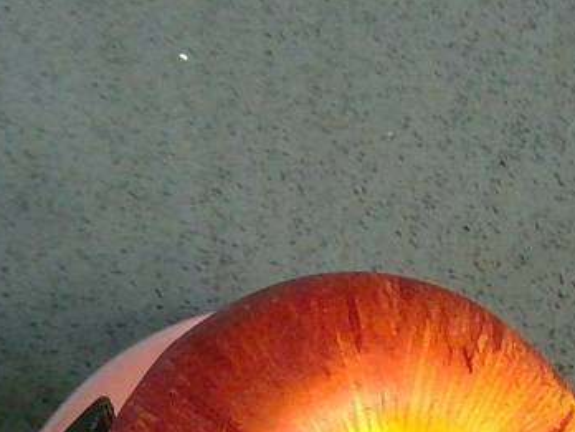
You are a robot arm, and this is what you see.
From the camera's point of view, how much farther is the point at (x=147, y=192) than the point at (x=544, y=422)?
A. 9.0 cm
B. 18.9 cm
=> B
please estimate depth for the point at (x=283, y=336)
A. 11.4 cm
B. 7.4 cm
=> B
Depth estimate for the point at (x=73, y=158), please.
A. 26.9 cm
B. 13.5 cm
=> A
